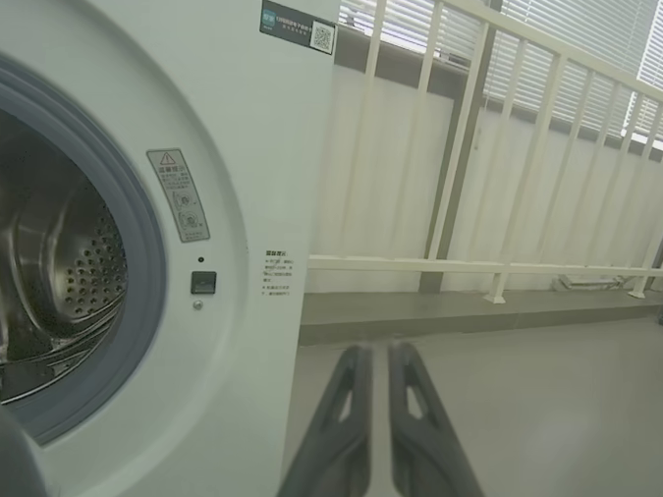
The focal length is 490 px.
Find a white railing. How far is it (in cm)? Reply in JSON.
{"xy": [632, 219], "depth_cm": 185.5}
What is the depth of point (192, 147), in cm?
38.2
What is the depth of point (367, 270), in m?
1.556
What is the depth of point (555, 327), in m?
1.741
